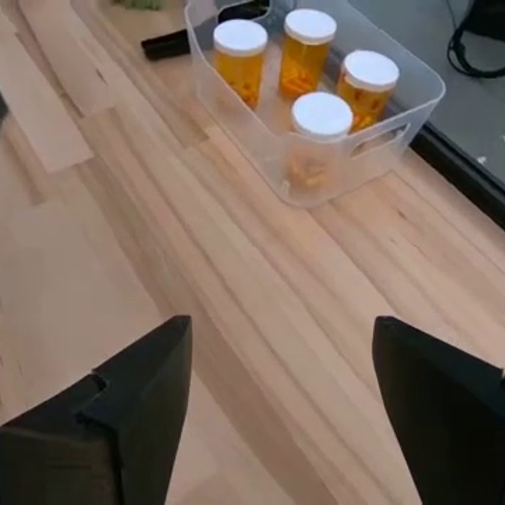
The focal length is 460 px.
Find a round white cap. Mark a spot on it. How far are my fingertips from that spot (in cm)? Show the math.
Where the fingertips would meet: at (292, 332), depth ≈ 10.9 cm
Round white cap: at (309, 23), depth ≈ 39.3 cm
Forward = object depth - fingertip depth = 39.3 - 10.9 = 28.4 cm
Right of the fingertips ≈ 4.3 cm
Down from the fingertips ≈ -22.1 cm
Distance = sqrt(forward^2 + right^2 + down^2) = sqrt(28.4^2 + 4.3^2 + (-22.1)^2) = 36.2 cm
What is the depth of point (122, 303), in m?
0.32
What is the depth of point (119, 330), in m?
0.31
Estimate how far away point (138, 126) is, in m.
0.41
